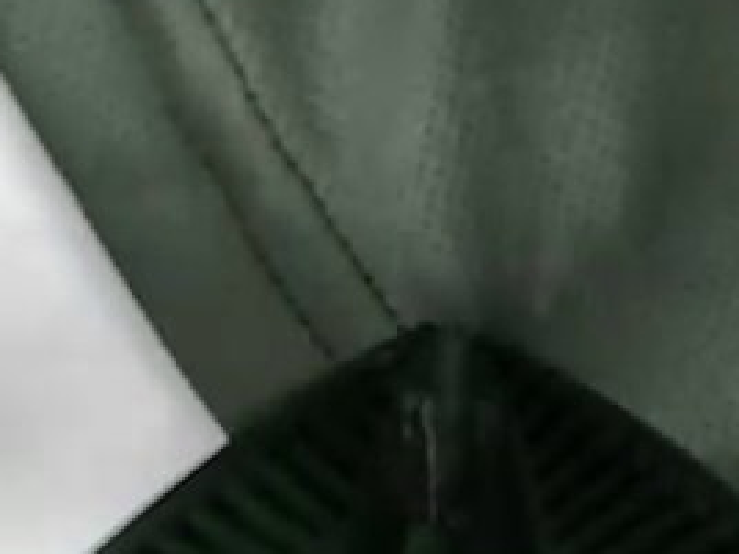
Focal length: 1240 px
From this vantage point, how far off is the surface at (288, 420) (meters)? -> That's 0.112 m.
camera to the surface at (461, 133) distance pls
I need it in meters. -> 0.115 m or so.
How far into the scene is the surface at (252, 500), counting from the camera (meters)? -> I'd say 0.104 m.
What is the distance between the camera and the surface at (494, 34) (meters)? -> 0.113 m.
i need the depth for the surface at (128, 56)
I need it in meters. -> Estimated at 0.116 m.
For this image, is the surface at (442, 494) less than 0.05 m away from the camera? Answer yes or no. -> no
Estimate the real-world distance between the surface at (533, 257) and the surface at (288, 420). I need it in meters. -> 0.028 m
